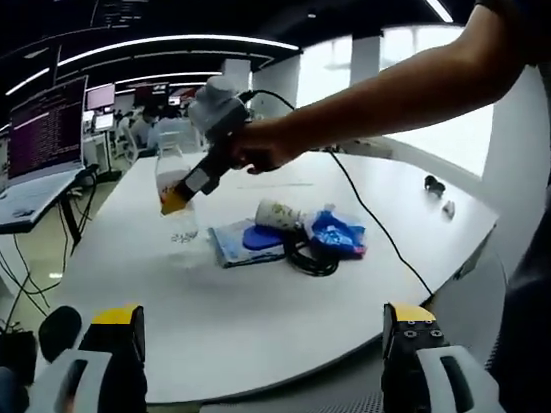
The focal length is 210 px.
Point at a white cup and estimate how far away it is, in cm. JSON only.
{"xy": [272, 214], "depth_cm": 41.8}
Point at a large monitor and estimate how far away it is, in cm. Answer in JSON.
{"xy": [101, 96], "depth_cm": 219.8}
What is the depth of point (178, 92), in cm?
525.4
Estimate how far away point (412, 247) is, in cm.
43.5
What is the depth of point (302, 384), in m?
0.192
